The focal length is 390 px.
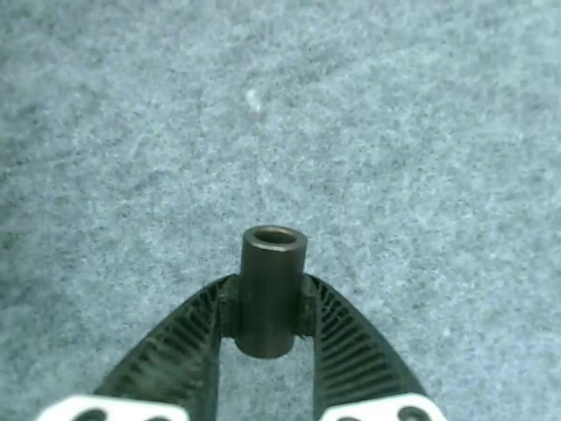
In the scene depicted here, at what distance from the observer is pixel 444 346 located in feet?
0.469

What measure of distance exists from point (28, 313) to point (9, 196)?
0.153 feet

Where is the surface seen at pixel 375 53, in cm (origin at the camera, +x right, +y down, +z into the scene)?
(3.2, -5.9, 14.9)

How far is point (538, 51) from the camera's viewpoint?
145 millimetres

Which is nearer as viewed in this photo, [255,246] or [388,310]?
[255,246]

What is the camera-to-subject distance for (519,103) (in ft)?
0.476

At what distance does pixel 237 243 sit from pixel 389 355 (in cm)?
7.6

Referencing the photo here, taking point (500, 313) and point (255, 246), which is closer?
point (255, 246)

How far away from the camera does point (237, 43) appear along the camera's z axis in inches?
6.01

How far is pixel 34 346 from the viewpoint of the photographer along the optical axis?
0.153 metres

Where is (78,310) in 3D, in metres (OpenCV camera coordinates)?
(-0.082, 0.038, 0.153)

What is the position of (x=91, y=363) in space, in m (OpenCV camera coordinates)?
(-0.076, 0.058, 0.151)

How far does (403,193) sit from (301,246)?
5.5 cm

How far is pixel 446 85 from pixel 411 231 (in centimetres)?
5.6

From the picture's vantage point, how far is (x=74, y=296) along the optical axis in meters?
0.153

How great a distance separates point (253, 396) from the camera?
5.79 inches

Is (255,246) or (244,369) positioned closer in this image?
(255,246)

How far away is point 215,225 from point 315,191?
0.132ft

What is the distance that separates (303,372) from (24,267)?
116 millimetres

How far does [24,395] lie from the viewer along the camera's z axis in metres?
0.153

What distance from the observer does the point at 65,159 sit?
15.6 cm
